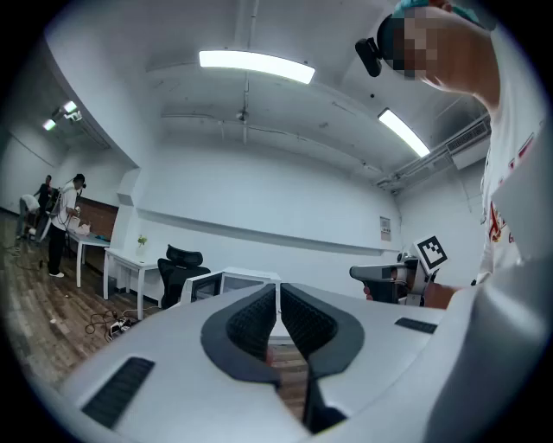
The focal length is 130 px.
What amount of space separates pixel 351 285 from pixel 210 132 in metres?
3.957

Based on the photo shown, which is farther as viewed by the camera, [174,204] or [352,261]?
[352,261]

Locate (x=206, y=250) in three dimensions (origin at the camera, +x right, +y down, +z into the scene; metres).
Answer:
(-1.062, 0.456, 1.840)

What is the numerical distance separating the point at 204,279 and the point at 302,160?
2.493 meters

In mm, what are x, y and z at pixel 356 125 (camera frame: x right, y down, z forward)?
(1359, -1626, 1716)

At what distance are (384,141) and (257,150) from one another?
240.9 cm

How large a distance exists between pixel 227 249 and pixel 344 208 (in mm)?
2189

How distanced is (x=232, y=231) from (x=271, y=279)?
1348mm

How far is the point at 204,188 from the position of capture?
6.271 ft

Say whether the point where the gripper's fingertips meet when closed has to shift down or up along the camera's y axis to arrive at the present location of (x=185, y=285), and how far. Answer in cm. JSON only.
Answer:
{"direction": "down", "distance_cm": 24.1}

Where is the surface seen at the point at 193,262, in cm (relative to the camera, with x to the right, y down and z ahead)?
(-74.2, 37.4, 102.3)

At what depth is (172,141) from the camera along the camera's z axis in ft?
6.452

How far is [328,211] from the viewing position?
222.9cm

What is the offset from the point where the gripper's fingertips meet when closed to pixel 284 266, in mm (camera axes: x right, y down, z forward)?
(126, 682, 1898)

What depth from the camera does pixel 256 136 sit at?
2137 mm

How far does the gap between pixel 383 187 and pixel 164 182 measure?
4649mm

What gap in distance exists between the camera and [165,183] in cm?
178.8

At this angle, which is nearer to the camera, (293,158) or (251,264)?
(251,264)

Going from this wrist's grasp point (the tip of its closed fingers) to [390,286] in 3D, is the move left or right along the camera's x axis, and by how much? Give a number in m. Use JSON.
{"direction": "right", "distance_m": 0.191}

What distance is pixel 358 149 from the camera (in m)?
2.163

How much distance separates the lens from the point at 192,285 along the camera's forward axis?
1.608 ft

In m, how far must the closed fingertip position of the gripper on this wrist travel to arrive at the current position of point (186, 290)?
0.612

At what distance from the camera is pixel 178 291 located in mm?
1011

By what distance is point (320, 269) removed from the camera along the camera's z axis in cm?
210.5
